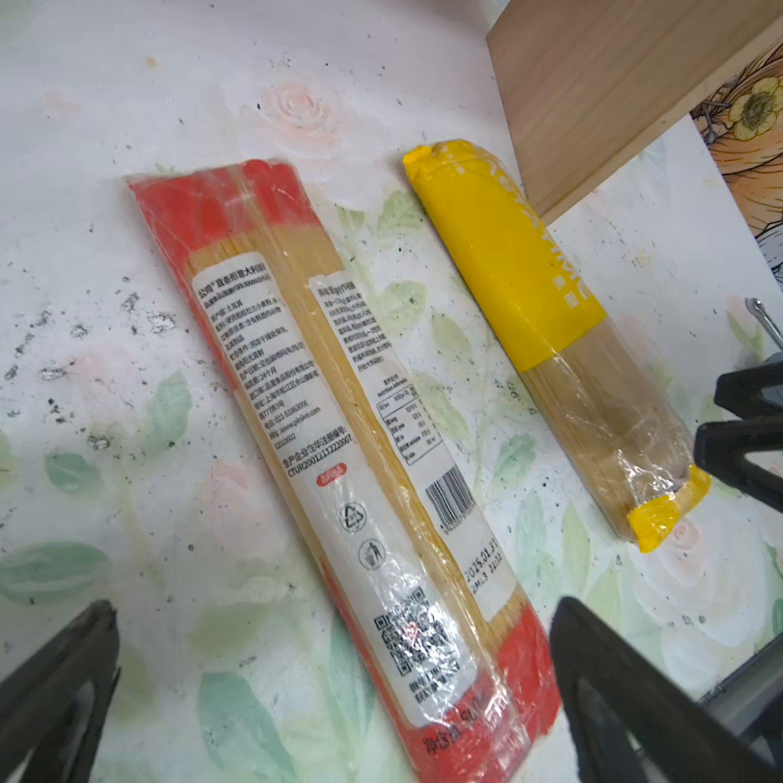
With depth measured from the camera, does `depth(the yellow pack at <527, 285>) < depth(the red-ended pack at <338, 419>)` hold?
No
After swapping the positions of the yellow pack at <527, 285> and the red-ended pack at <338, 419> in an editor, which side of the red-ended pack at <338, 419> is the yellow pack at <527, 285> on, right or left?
Left
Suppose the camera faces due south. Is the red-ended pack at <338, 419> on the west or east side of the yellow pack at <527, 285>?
East
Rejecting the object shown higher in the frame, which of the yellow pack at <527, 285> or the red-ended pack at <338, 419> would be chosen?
The red-ended pack
